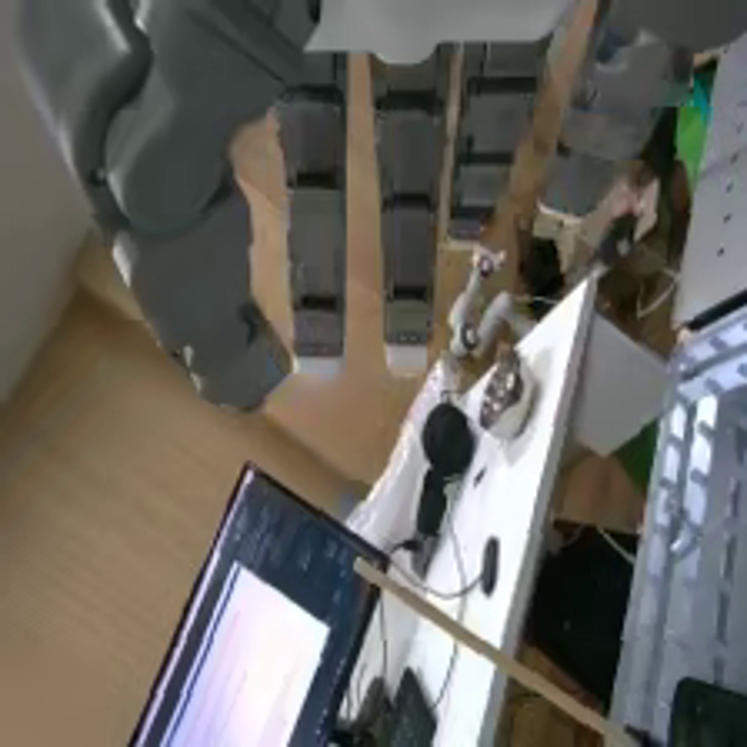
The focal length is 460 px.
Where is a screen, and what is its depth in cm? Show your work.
Location: (251, 641)
Endpoints: (188, 605), (349, 671)
Apparent span = √((349 − 188)² + (671 − 605)²) = 174 px
True span ≈ 32.0 cm
Distance = focal length × true span ÷ apparent span = 460 × 32.0 ÷ 174 = 84.6 cm
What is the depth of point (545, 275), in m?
2.799
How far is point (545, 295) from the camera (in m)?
2.797
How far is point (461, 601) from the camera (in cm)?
69.4
